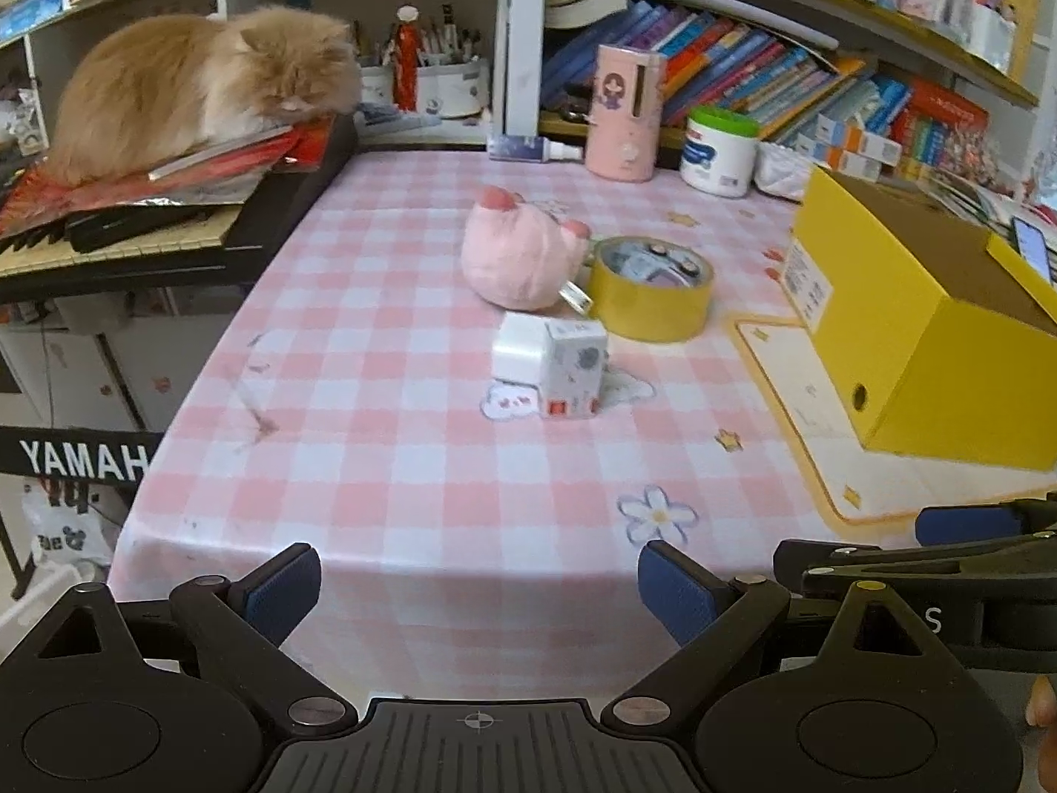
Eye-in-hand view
**If the photo were cut along a vertical line running between the orange cat and the pink plush paw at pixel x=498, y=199, which piece would hold the orange cat, the left or right one?
A) left B) right**
A

**Sweeping across the picture rightward, which of the pink plush paw or the orange cat gets touched last?
A) the orange cat B) the pink plush paw**
B

**If a cloth is pulled across the picture starting from the left edge, which gets covered first: the white jar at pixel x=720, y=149 or the pink plush toy?
A) the pink plush toy B) the white jar**
A

**Which side of the white jar do I nudge, right or left, so it ends up farther from the middle of the image?
A) right B) left**
B

**Which of the pink plush paw or the white jar could the wrist camera touch with a longer straight move?
A) the pink plush paw B) the white jar**
B

**If pixel rows were numbered from the bottom of the photo upward, which of the pink plush toy or the orange cat would sit on a lower-numbered row?
A) the pink plush toy B) the orange cat**
A

